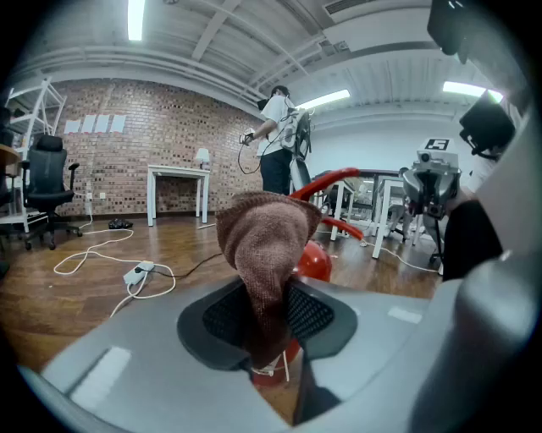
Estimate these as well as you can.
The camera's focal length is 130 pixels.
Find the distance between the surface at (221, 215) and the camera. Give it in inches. About 3.8 in.
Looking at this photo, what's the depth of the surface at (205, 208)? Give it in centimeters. Depth: 162.9 cm.
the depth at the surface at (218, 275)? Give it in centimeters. About 61.4 cm from the camera.
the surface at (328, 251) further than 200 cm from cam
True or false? false
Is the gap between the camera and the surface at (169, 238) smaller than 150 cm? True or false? true
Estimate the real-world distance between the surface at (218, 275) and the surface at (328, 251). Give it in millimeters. About 909 mm apart.
